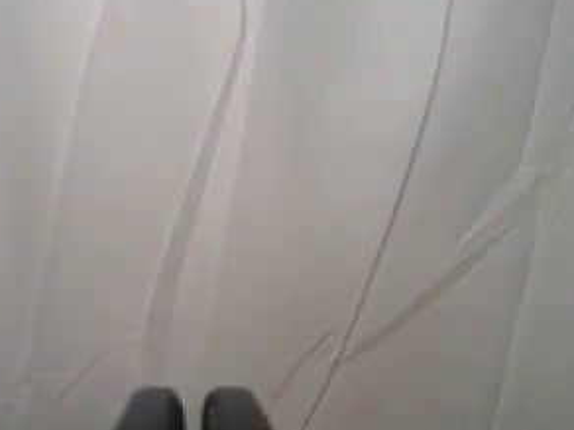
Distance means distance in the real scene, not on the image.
**Length of the straight line joining the point at (571, 136) and the point at (246, 63)?**
It comes to 282 mm.

**What's the camera's distance to the point at (571, 107)?**
Somewhere near 850 mm.

**i need the depth for the point at (97, 397)**
Somewhere near 843 mm.

**please estimate depth for the point at (561, 393)**
That's 871 mm.

**So how far is the point at (97, 397) from the point at (571, 107)?**
The distance is about 477 mm.

**How far away from the viewer does the point at (246, 63) sit?**
814 mm.

